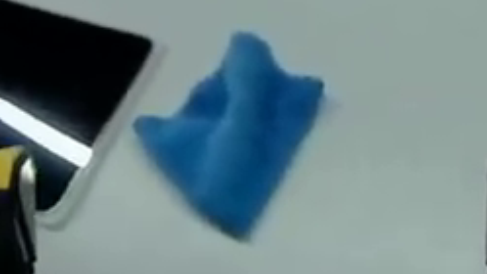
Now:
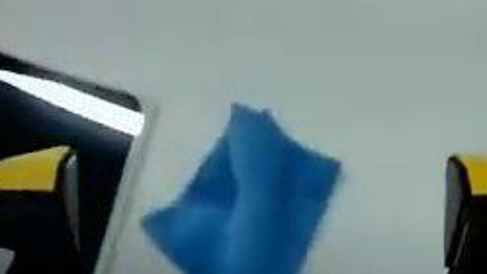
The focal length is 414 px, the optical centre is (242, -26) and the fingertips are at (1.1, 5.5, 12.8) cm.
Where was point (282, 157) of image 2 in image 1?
[267, 82]
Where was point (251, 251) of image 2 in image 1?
[231, 162]
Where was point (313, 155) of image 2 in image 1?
[298, 80]
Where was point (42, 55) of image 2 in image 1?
[65, 9]
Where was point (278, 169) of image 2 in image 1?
[262, 92]
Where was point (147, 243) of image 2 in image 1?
[137, 143]
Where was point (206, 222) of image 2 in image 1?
[192, 132]
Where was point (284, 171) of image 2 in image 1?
[267, 94]
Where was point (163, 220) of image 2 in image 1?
[155, 126]
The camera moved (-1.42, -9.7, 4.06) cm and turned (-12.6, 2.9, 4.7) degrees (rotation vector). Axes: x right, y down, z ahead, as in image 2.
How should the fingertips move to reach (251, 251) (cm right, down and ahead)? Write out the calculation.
Match in image 1: (231, 162)
Lens distortion: too large to triangulate
Depth ≈ 18.3 cm
Right of the camera ≈ 0.5 cm
Down from the camera ≈ 14.7 cm
Offset = (right, down, depth) - fingertips = (0.5, 14.7, 18.3) - (1.1, 5.5, 12.8) = (-0.6, 9.2, 5.5) cm
Between the fingers? no
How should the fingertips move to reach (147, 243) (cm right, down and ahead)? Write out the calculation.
Match in image 1: (137, 143)
Lens distortion: too large to triangulate
Depth ≈ 20.8 cm
Right of the camera ≈ -5.8 cm
Down from the camera ≈ 16.4 cm
Offset = (right, down, depth) - fingertips = (-5.8, 16.4, 20.8) - (1.1, 5.5, 12.8) = (-6.9, 10.9, 8.0) cm
Between the fingers? no
